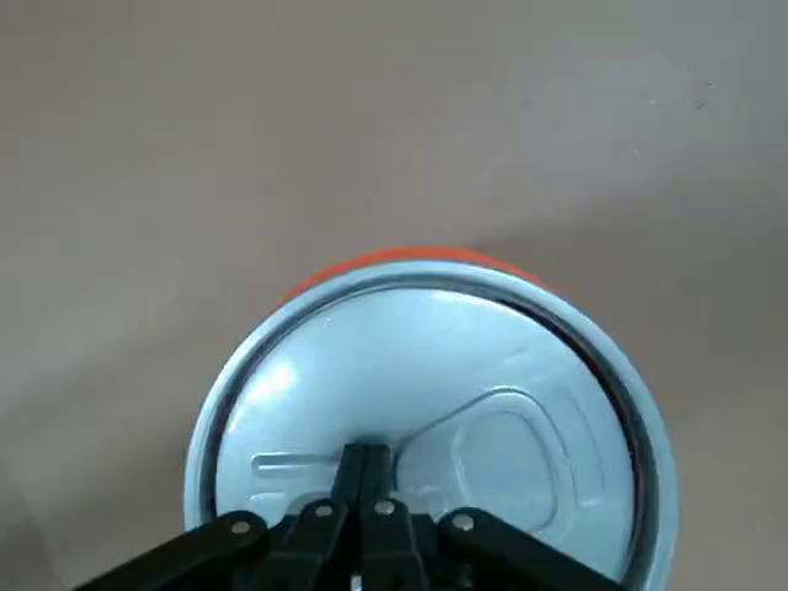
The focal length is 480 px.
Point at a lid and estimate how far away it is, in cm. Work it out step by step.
Pixel: (496, 419)
Edges: (238, 387), (627, 449)
Size in pixels = sqrt((627 - 238)^2 + (449 - 387)^2) = 394 px
Physical size: about 12.5 cm
Depth = focal length * physical size / size in pixels = 480 * 12.5 / 394 = 15.2 cm
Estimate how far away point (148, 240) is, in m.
0.38
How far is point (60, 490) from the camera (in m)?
0.39
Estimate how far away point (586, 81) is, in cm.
35.4
